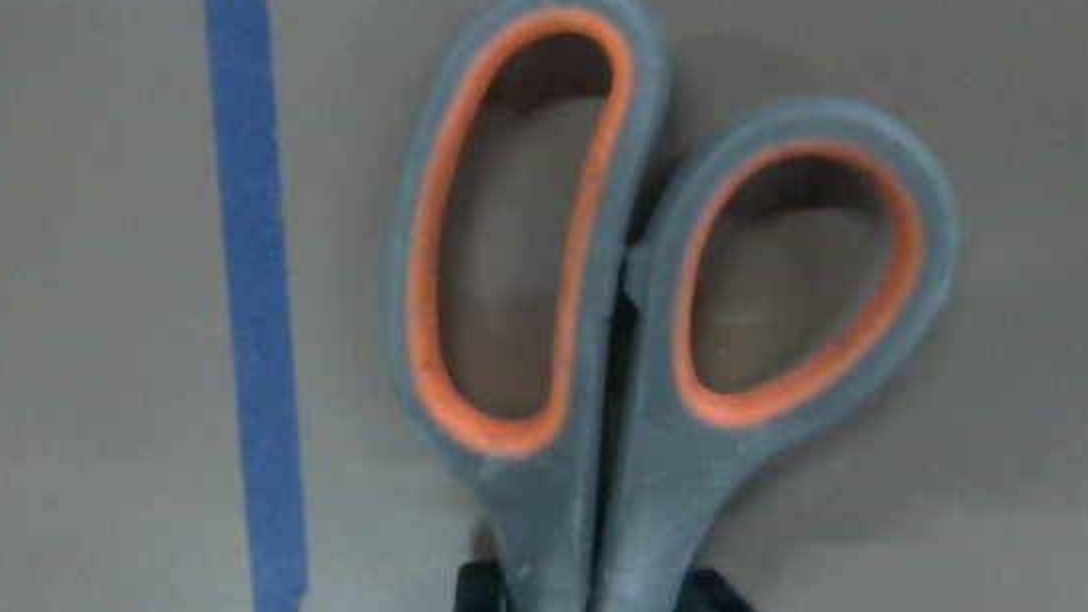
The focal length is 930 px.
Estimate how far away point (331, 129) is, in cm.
14.3
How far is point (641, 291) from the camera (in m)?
0.136
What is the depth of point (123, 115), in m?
0.145
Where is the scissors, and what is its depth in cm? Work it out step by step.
Pixel: (599, 539)
Edges: (397, 214), (756, 468)
Size in the image = √((756 - 397)² + (468 - 214)²) = 440 px
Physical size ≈ 6.6 cm
Depth = focal length × physical size / size in the image = 930 × 6.6 / 440 = 13.9 cm
